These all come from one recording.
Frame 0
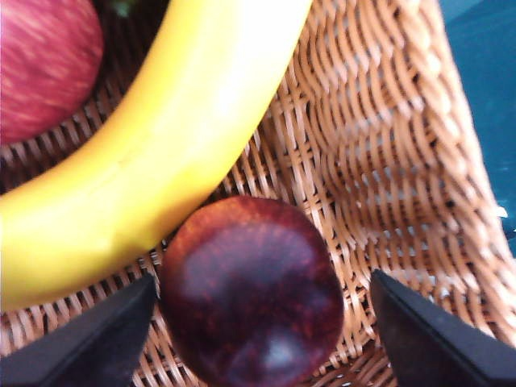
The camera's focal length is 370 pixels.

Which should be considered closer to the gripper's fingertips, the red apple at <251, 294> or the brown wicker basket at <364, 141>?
red apple
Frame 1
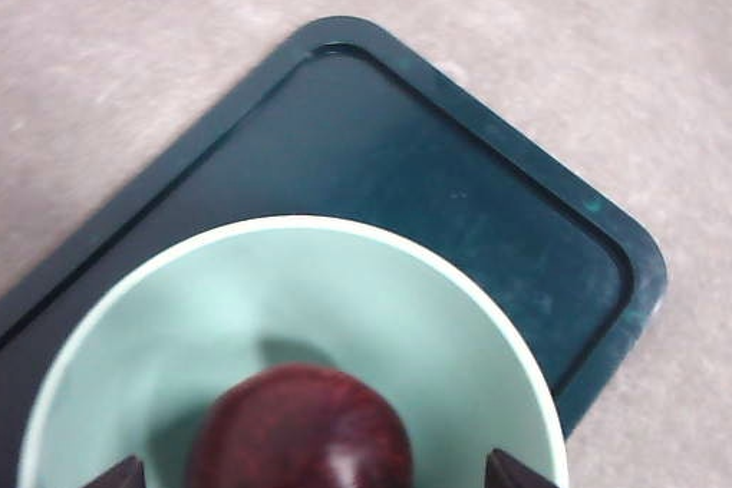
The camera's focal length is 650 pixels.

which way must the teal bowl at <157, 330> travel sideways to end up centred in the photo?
right
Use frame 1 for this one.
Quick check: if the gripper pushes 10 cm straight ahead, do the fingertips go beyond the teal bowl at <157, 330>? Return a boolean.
True
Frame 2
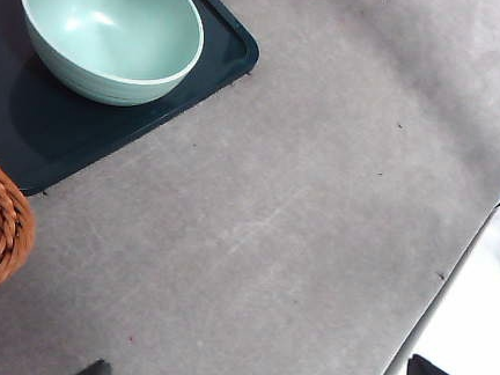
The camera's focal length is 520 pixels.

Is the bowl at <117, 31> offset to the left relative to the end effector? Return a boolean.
True
